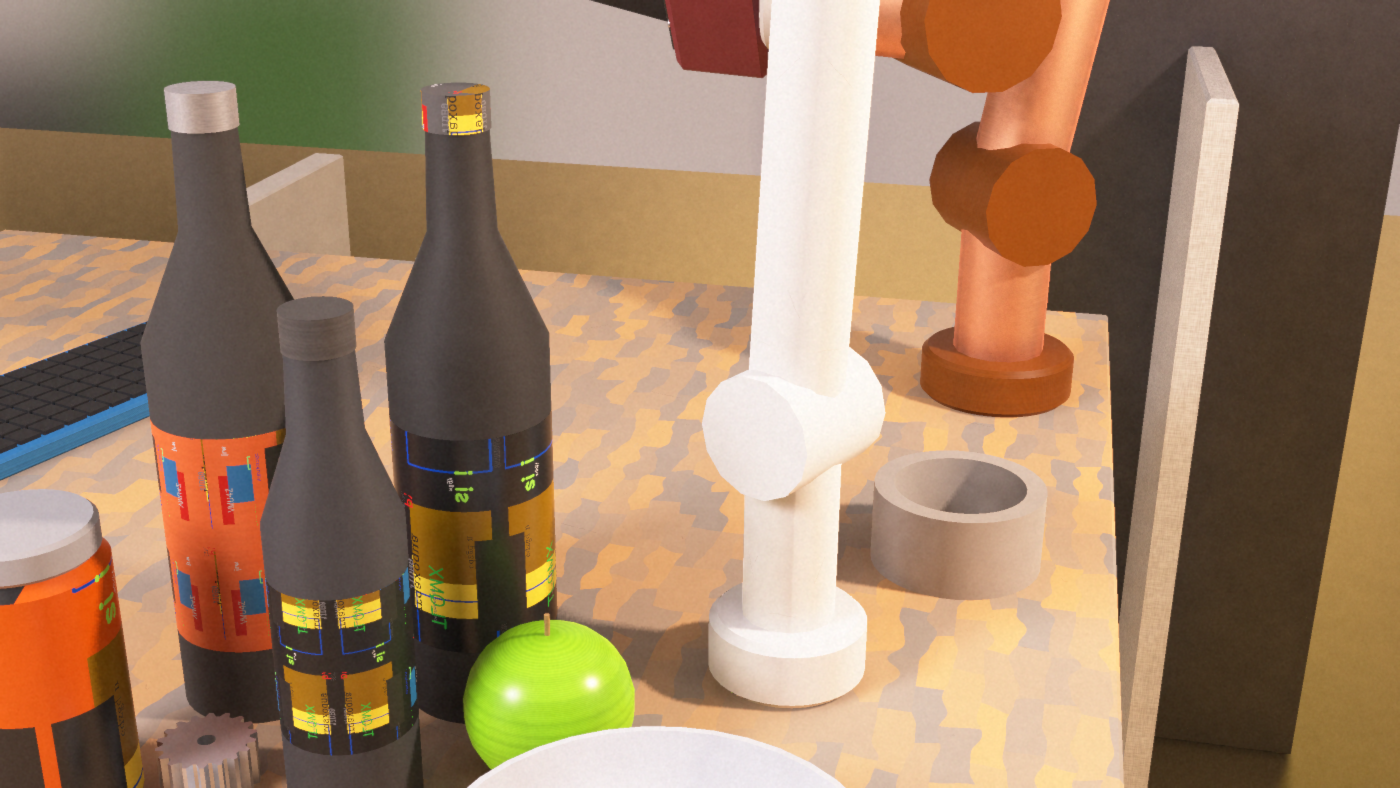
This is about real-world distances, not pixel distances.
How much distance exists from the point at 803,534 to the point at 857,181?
0.570ft

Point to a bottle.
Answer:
[469, 415]

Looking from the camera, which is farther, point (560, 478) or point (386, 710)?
point (560, 478)

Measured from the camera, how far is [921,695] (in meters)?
0.800

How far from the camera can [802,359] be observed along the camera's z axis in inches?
28.85

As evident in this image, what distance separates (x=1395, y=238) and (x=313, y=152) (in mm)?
3509

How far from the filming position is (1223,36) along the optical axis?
190.0cm

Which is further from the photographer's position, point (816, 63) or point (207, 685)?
point (207, 685)

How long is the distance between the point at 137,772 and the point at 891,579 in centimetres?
41.7

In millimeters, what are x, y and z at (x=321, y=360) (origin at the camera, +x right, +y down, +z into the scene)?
(-150, -13, 630)

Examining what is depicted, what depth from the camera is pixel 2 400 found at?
3.637ft

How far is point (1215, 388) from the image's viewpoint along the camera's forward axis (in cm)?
205.7

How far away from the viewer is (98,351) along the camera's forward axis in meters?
1.201

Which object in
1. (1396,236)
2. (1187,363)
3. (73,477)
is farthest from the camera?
(1396,236)

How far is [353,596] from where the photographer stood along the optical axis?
2.146 ft

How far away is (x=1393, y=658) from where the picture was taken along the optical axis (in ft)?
8.092

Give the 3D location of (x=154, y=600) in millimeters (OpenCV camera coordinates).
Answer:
(-302, 114, 883)

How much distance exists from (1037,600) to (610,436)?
1.110ft
